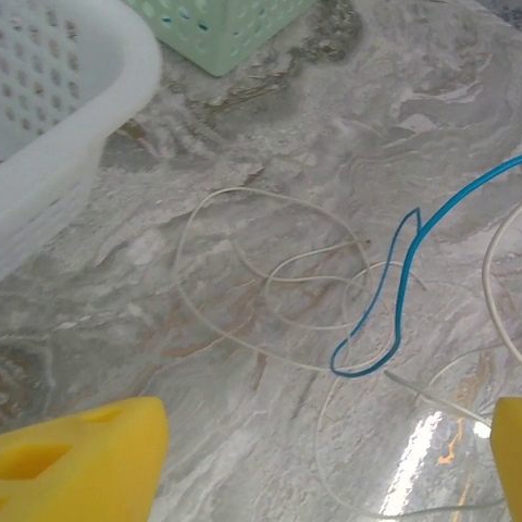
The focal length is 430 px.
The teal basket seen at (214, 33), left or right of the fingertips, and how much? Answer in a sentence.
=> My estimate is 7.3cm to the left.
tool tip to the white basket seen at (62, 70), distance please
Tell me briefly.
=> About 19.4cm.
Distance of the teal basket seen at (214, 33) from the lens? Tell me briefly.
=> About 27.1cm.
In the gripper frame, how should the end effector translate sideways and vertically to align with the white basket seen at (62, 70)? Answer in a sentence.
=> It's 12.0cm to the left and 6.8cm up.
